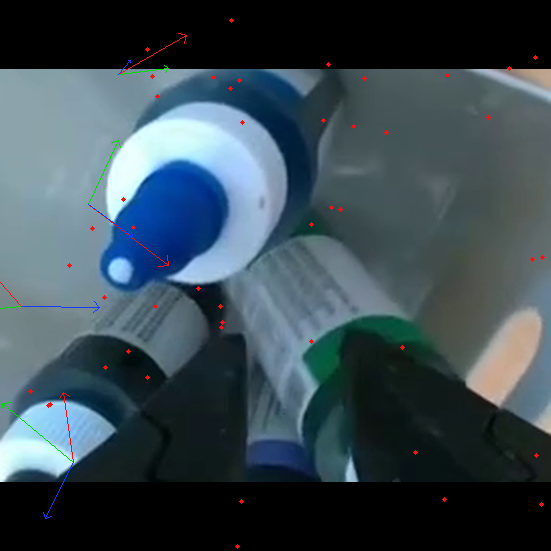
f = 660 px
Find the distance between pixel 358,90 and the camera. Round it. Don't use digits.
eighteen centimetres
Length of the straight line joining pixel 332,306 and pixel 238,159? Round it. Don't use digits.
four centimetres
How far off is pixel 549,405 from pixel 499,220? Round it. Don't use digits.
seven centimetres
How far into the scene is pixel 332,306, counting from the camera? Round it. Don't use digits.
thirteen centimetres
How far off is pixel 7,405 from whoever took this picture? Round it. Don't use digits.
nineteen centimetres
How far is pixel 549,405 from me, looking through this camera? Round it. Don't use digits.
twelve centimetres
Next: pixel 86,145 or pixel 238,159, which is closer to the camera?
pixel 238,159
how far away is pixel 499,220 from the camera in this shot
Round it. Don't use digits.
eighteen centimetres
